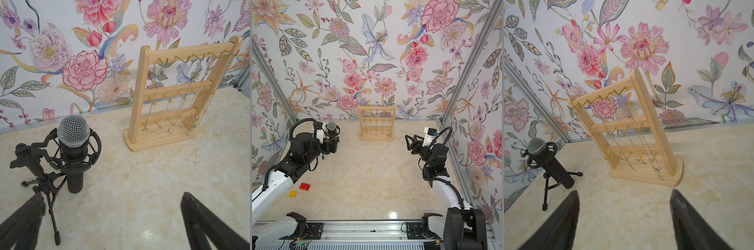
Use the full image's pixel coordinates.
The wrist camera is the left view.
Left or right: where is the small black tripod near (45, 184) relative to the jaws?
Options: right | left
left
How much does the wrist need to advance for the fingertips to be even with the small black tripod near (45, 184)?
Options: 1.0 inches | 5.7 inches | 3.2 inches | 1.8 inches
5.7 inches
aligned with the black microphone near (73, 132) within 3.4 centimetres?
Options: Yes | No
No
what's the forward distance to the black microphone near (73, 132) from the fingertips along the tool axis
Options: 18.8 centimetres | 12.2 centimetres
12.2 centimetres
